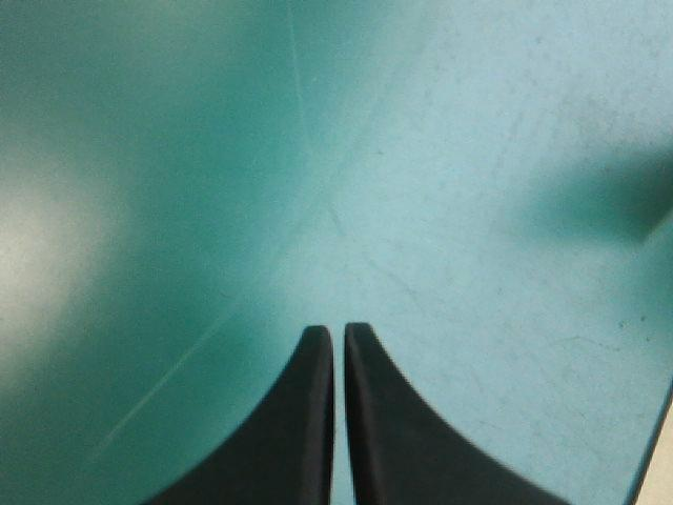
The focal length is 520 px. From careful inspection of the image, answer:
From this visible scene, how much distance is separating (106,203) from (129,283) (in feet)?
0.120

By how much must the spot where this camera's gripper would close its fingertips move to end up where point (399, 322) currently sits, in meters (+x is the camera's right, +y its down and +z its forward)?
(0.030, 0.014, 0.126)

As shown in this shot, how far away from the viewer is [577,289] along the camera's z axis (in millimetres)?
267

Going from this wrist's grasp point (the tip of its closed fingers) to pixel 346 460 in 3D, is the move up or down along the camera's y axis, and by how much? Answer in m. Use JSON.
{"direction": "down", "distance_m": 0.072}

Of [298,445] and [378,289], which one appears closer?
[298,445]

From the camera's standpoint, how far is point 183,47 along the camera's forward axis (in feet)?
0.807

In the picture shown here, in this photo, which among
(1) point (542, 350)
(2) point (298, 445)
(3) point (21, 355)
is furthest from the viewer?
(1) point (542, 350)

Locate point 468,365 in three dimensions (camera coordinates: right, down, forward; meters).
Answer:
(0.065, 0.066, 0.249)

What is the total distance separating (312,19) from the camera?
0.857 feet

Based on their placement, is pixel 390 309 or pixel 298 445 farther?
pixel 390 309

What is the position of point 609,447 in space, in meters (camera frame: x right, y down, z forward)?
(0.135, 0.108, 0.257)

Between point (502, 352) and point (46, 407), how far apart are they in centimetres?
20.2

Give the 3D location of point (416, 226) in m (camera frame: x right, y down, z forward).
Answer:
(0.041, 0.000, 0.255)

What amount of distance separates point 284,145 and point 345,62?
54 mm

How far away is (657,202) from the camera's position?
0.932 ft

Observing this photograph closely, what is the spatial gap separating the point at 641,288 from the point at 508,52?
0.143 m

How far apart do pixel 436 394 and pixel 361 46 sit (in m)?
0.174

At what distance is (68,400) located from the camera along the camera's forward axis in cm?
21.3

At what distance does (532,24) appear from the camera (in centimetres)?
28.6

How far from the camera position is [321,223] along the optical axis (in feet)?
0.806

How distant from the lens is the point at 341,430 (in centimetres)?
23.2

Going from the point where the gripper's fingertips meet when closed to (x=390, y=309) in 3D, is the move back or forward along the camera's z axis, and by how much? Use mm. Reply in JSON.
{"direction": "forward", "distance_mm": 126}

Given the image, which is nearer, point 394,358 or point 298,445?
point 298,445

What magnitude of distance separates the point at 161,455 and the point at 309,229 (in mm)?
114

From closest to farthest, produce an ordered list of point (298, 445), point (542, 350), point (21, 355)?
1. point (298, 445)
2. point (21, 355)
3. point (542, 350)

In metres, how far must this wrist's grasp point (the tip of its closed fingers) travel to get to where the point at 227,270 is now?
0.124

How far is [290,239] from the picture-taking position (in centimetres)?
24.2
